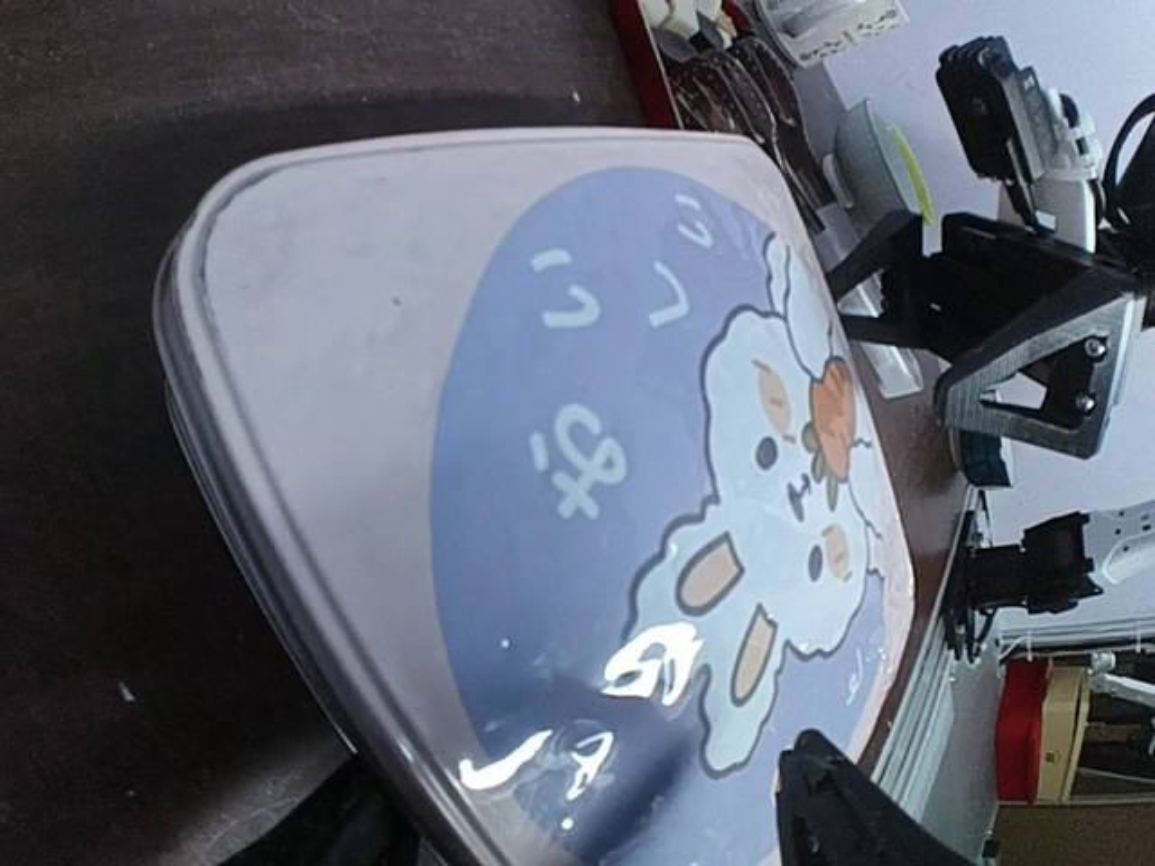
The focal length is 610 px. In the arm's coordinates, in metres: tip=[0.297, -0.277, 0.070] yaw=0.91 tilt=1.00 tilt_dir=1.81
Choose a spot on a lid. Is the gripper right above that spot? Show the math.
Lid: pixel (518, 396)
Where the gripper would land: (599, 765)
Gap right in the image ≈ -0.026 m
Gap up in the image ≈ 0.056 m
Image right, in the arm's axes = (cos(yaw), sin(yaw)) = (cos(0.91), sin(0.91)) = (0.614, 0.790)
Image up, in the arm's axes = (-sin(yaw), cos(yaw)) = (-0.790, 0.614)
Move = gap right × image right + gap up × image up = -0.026 × (0.614, 0.790) + 0.056 × (-0.790, 0.614) = (-0.060, 0.014) m
New position = tip + move = (0.297, -0.277) + (-0.060, 0.014) = (0.237, -0.263) m
Distance to move = √((-0.060)² + 0.014²) = 0.062 m
Lined up (within 0.02 m)? 0.062 ≥ 0.02, so no
